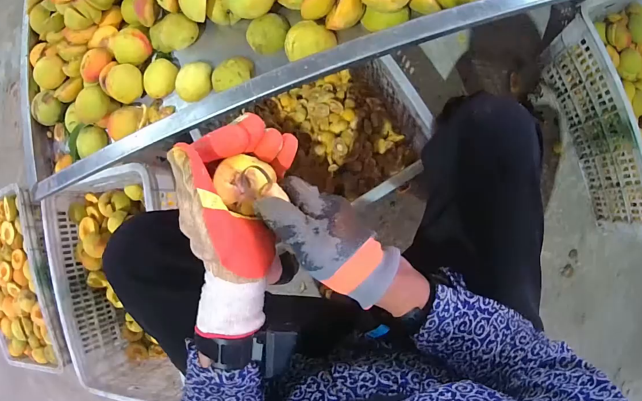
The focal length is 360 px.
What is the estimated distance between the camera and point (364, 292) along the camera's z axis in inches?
12.16

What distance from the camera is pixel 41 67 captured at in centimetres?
42.5

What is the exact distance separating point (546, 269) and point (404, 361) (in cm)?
60.5

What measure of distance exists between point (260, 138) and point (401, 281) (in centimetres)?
18.9

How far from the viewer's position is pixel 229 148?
300 millimetres

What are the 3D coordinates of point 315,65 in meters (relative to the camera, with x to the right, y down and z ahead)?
(-0.004, -0.150, 0.376)

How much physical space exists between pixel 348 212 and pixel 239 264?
10.7 cm

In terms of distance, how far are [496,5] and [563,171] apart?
1.899ft

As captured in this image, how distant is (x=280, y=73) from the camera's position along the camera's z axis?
15.03 inches

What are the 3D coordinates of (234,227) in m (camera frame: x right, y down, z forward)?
(-0.073, 0.024, 0.298)

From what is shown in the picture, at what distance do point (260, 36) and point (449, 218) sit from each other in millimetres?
321

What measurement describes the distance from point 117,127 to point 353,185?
1.532ft

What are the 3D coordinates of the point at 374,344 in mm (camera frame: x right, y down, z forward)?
(68, 176, 404)

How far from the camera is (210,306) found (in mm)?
310

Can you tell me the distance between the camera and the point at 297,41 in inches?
15.70

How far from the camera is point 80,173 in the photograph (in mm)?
429

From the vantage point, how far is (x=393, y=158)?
2.355 ft

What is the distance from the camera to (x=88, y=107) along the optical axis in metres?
0.424
